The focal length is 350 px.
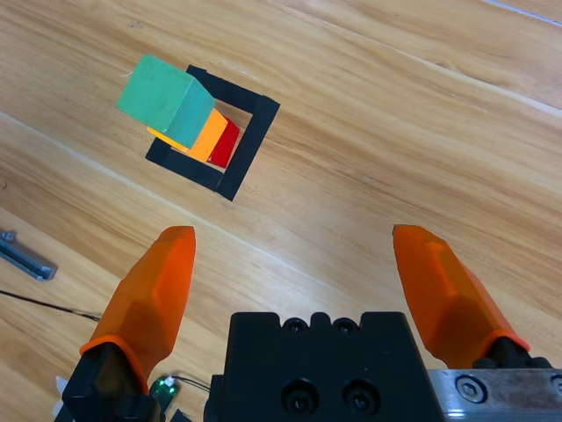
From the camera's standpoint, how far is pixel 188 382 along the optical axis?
326 millimetres

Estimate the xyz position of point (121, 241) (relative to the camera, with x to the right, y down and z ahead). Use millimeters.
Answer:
(-160, 23, 345)

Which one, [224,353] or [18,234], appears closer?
[224,353]

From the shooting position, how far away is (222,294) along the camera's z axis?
12.80 inches

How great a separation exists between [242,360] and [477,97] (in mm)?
315

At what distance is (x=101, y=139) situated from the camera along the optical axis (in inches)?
13.94

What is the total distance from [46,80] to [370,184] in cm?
35.9

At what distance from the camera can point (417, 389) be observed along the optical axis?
67mm

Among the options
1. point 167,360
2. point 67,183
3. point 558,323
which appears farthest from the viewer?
point 67,183

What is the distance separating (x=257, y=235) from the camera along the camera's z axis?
1.057 feet

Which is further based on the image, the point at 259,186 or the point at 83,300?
the point at 83,300

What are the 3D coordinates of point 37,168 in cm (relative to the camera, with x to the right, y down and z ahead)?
(-26.1, -5.4, 36.5)

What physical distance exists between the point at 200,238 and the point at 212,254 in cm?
1.9

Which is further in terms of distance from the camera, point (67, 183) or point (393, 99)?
point (67, 183)

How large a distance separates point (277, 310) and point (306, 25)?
0.269 meters

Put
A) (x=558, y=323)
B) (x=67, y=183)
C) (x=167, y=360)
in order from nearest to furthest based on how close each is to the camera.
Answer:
(x=558, y=323) → (x=167, y=360) → (x=67, y=183)

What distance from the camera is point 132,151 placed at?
34.8 cm

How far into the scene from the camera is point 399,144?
0.304m

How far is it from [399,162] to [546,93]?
13.2 centimetres

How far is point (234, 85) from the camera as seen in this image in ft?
1.091

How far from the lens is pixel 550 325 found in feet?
0.914

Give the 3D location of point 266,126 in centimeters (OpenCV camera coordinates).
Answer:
(-1.4, -8.7, 32.5)

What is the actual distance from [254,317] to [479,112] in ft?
0.982
